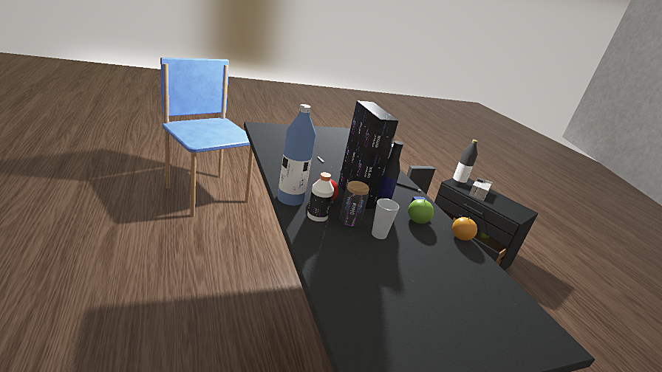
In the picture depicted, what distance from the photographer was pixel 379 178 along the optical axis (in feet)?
3.94

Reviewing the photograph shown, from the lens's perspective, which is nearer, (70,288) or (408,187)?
(408,187)

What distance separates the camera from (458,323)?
0.87m

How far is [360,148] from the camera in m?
1.21

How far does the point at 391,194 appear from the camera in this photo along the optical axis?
1.25 m

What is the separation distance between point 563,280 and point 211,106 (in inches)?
100.72

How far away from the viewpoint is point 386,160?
1176 millimetres

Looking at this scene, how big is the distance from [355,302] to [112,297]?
1.32 m

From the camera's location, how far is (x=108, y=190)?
2.37 meters

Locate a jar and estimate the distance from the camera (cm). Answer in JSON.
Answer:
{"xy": [354, 204], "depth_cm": 109.3}

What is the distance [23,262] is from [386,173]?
68.45 inches

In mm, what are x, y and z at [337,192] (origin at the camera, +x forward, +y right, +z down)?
(1214, 20, 20)

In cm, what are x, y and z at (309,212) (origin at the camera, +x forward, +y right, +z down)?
(113.5, -6.6, 7.9)

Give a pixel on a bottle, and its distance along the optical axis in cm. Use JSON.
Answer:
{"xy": [321, 198], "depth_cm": 109.4}

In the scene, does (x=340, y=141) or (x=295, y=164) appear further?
(x=340, y=141)

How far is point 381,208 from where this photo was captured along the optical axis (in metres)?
1.06

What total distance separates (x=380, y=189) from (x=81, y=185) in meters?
2.06

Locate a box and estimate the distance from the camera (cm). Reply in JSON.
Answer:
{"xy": [368, 148], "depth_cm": 116.2}

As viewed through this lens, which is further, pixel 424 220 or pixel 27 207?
pixel 27 207

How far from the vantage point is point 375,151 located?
114.5 cm
